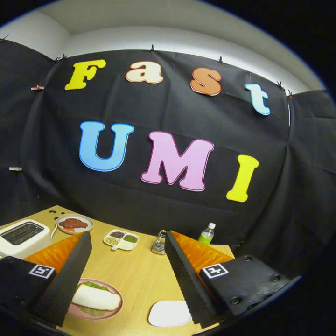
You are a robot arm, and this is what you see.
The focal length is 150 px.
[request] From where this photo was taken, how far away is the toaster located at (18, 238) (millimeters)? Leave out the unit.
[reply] 223
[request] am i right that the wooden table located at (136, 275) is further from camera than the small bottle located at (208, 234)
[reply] Nope.
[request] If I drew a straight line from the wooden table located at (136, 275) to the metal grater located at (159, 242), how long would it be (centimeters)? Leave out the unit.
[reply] 21.3
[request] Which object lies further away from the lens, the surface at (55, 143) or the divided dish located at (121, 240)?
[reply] surface at (55, 143)
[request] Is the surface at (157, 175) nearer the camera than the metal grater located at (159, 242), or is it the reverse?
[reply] metal grater located at (159, 242)
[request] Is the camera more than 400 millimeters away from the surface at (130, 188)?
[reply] Yep.
